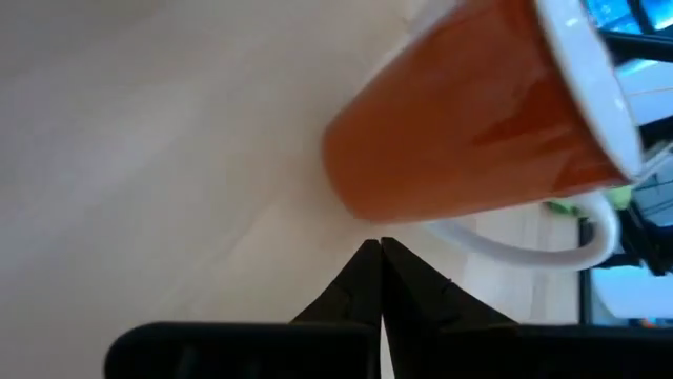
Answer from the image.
depth of the point at (354,205) (cm): 19.6
Euclidean distance the point at (163,167) to the point at (504,121) (cm): 13.7
front-most of the point at (337,15), the point at (443,300): point at (443,300)
the point at (34,63) camera distance (cm): 12.4
